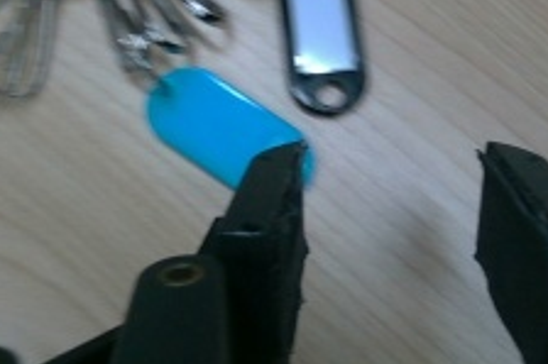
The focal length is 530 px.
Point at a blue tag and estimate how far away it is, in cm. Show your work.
Pixel: (221, 125)
Endpoints: (208, 171), (254, 101)
Apparent size = √((254 - 208)² + (171 - 101)²) = 84 px
Actual size ≈ 2.2 cm
Distance from the camera = focal length · actual size / apparent size = 530 · 2.2 / 84 = 13.9 cm
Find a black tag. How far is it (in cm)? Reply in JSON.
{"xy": [321, 32], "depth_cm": 14.5}
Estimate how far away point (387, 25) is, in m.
0.150
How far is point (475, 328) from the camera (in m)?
0.131
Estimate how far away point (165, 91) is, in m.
0.140
